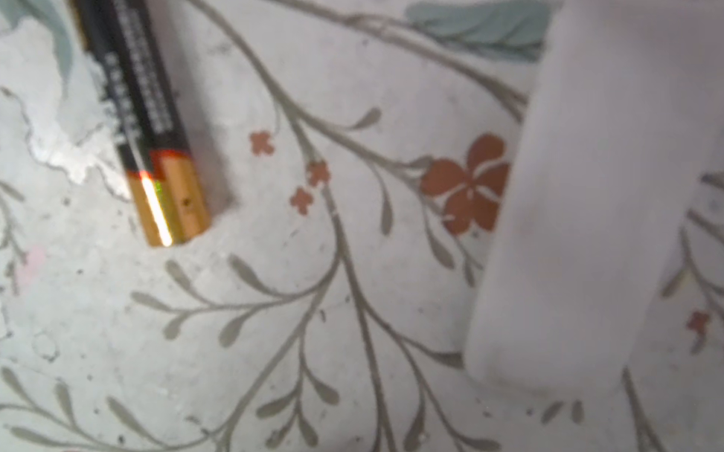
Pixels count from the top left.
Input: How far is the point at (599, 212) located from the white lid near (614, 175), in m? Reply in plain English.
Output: The 3D distance between the point at (599, 212) and the white lid near (614, 175) comes to 0.006 metres.
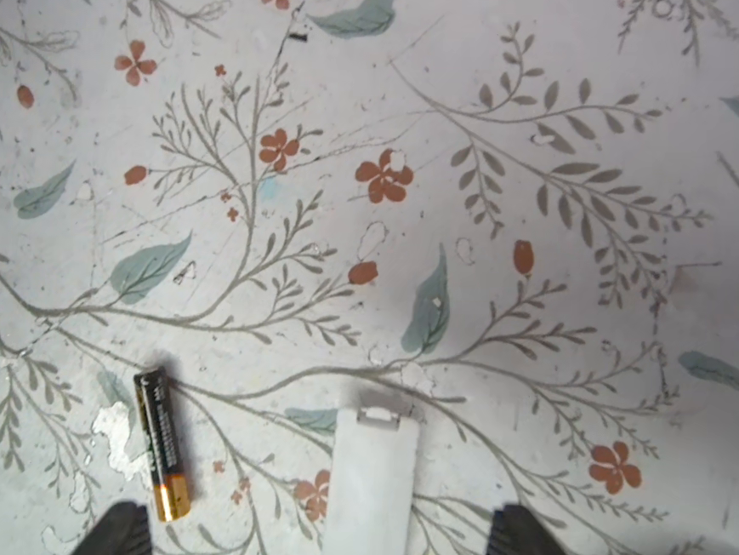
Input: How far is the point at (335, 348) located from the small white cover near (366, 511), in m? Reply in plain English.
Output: The 3D distance between the point at (335, 348) and the small white cover near (366, 511) comes to 0.045 metres.
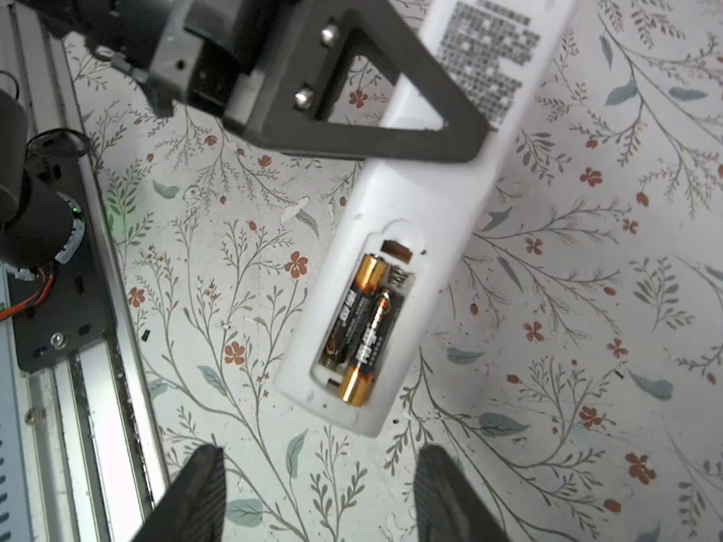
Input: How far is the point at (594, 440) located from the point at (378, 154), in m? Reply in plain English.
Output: The 3D distance between the point at (594, 440) and the point at (378, 154) comes to 0.251 metres.
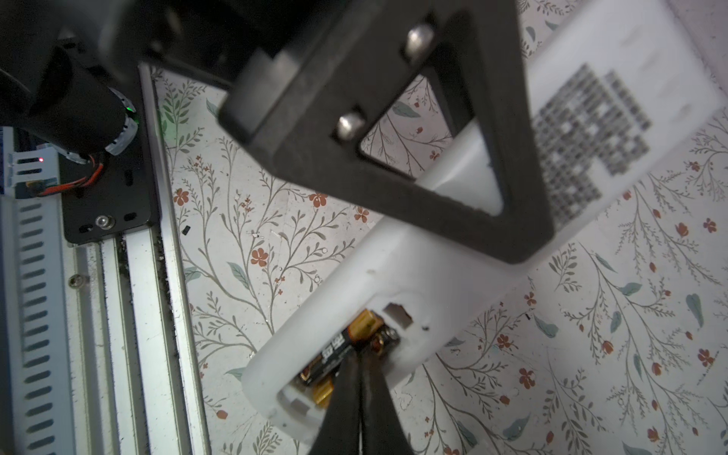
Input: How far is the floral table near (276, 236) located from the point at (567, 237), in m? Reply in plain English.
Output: The 3D distance between the floral table near (276, 236) and the point at (567, 237) comes to 0.219 metres.
